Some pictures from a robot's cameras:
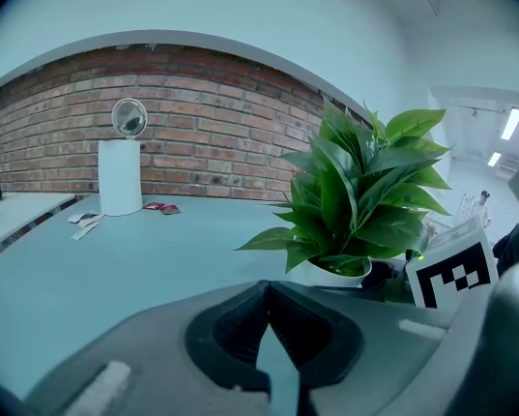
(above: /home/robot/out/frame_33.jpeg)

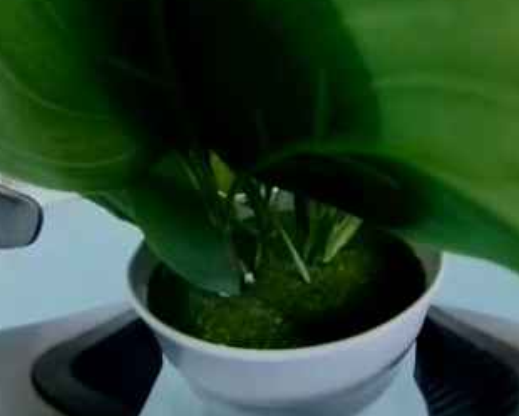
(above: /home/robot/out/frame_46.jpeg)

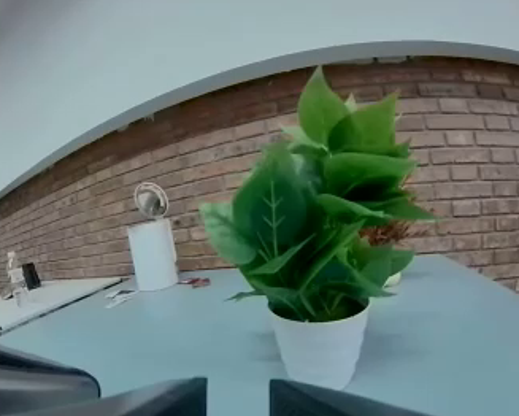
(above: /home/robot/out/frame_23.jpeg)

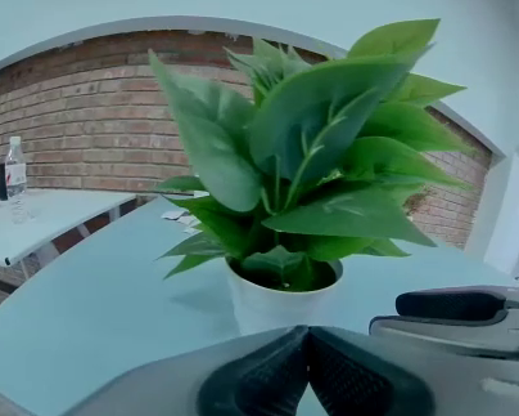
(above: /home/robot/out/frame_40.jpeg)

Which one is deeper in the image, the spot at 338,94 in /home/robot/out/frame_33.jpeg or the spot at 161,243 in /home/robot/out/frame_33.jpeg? spot at 338,94 in /home/robot/out/frame_33.jpeg
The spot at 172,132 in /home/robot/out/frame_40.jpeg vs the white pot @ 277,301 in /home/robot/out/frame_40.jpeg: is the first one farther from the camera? yep
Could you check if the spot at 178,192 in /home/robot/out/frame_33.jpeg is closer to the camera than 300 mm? nope
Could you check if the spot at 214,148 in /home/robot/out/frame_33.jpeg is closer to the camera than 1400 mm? yep
